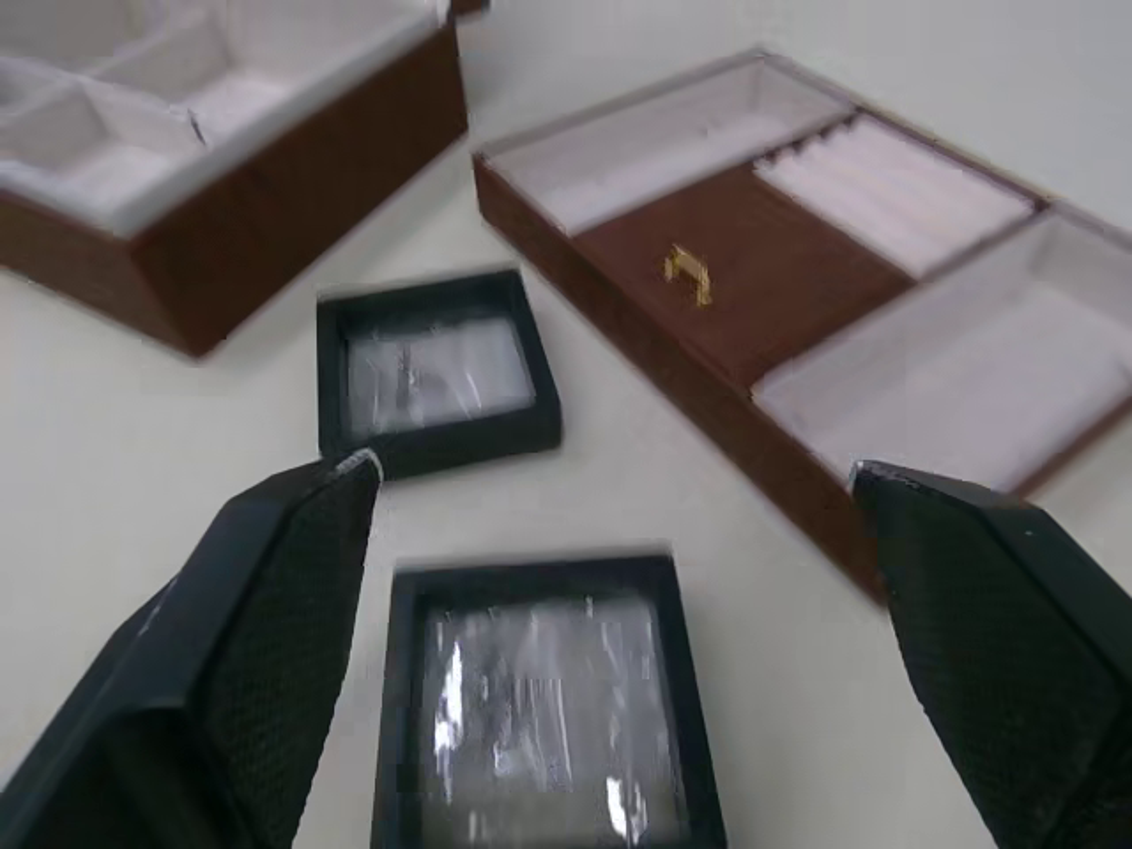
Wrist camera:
(1) If the box at 839,290 stays put, which way does the small square black-framed display case at 520,423 go to reach it, right or left?
a: left
b: right
Solution: b
(2) From this view, does the small square black-framed display case at 520,423 appear narrower than 10 centimeters?
a: Yes
b: No
Solution: a
(3) Hey, the place where the gold clasp at 678,260 is: how would the box at 839,290 have to move to get there, in the camera's left/right, up/down and forward/back?
a: 5 centimeters left, 1 centimeter up, 1 centimeter forward
b: 5 centimeters right, 1 centimeter up, 1 centimeter forward
Solution: a
(4) In the image, should the gold clasp at 678,260 move up or down to reach the small square black-framed display case at 520,423?
a: up
b: down
Solution: b
